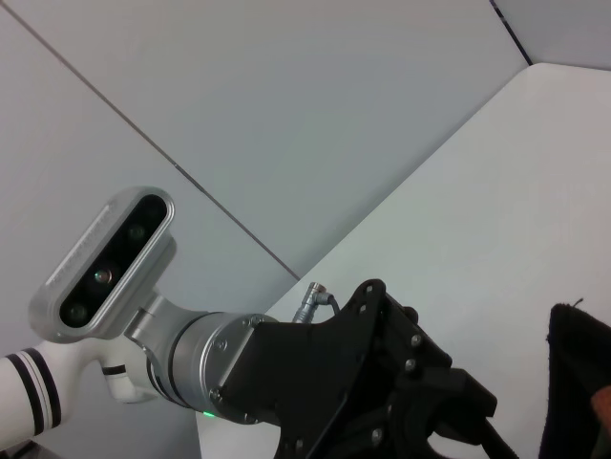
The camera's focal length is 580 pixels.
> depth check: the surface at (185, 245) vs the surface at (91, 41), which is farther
The surface at (185, 245)
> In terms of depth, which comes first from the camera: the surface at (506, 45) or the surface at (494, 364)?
The surface at (494, 364)
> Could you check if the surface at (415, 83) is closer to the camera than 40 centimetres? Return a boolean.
False
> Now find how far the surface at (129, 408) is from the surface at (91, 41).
47.3 centimetres
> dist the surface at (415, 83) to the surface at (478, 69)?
8.6 centimetres
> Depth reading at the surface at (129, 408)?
78.6 centimetres
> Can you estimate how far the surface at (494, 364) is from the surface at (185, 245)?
39.9 centimetres
